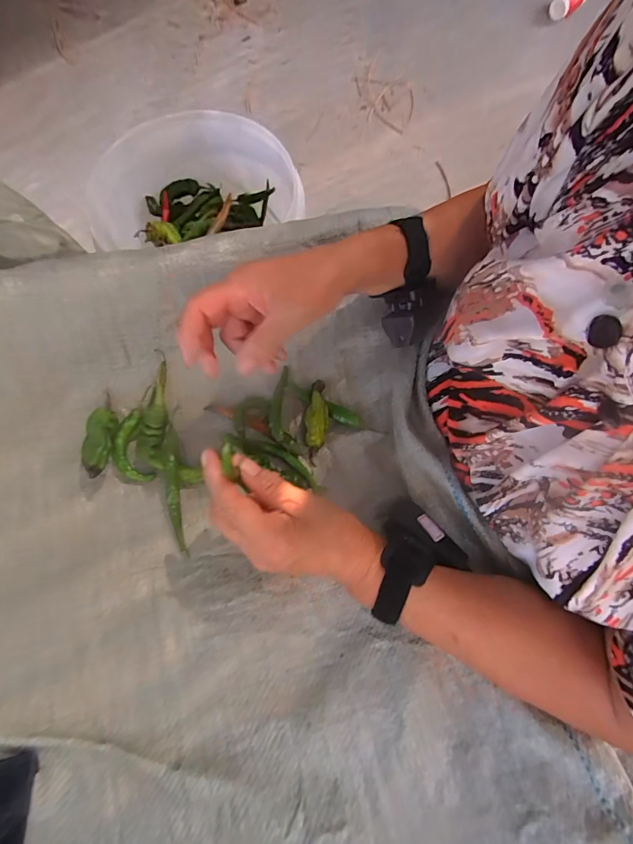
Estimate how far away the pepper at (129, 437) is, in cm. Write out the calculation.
Edge pixels: (131, 409), (147, 482)
Physical span ≈ 7.2 cm
Span in pixels = √((147 − 131)² + (482 − 409)²) = 75 px
Focal length ≈ 420 px
Distance = focal length × physical span ÷ span in pixels = 420 × 7.2 ÷ 75 = 40.3 cm
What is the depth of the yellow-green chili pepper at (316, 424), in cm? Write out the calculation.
Edge pixels: (314, 382), (318, 453)
Physical span ≈ 6.9 cm
Span in pixels = √((318 − 314)² + (453 − 382)²) = 71 px
Distance = focal length × physical span ÷ span in pixels = 420 × 6.9 ÷ 71 = 40.8 cm
